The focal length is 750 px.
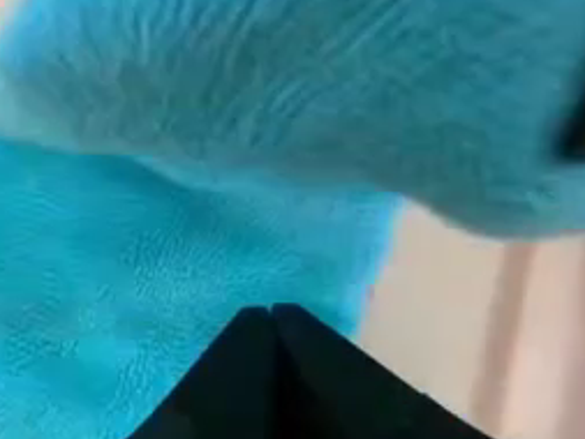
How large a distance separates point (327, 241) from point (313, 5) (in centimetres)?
10.8

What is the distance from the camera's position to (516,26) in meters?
0.080

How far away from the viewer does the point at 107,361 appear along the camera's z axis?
162mm

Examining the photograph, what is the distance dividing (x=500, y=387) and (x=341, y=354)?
0.126 metres

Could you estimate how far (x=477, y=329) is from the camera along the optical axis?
20.4 centimetres

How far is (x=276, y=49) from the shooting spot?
87 millimetres

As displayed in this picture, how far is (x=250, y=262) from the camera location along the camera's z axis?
0.584 ft

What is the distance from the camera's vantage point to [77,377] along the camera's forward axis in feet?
0.521

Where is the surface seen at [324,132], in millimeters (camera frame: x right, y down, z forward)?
(4, -11, 95)

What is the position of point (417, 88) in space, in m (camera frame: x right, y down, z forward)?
(0.014, -0.015, 0.088)

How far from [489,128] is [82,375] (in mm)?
107

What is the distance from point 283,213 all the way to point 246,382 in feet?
0.345

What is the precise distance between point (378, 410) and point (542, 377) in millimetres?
147

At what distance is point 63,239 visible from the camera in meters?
0.165

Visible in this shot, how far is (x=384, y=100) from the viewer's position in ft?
0.293

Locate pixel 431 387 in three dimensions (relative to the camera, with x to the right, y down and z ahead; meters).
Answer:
(0.034, 0.042, 0.195)

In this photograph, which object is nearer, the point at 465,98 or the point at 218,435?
the point at 218,435

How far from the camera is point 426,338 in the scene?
0.198 metres

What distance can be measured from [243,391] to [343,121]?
0.036 m
